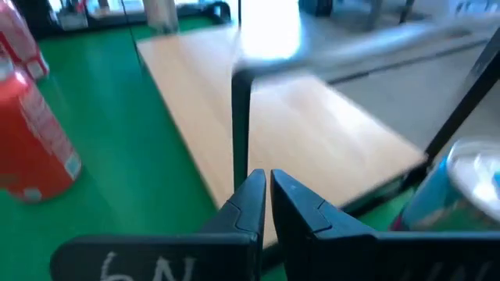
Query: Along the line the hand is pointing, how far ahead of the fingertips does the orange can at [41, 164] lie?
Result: Close to 105 millimetres.
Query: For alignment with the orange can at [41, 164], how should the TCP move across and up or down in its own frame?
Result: It's 195 millimetres to the left and 42 millimetres down.
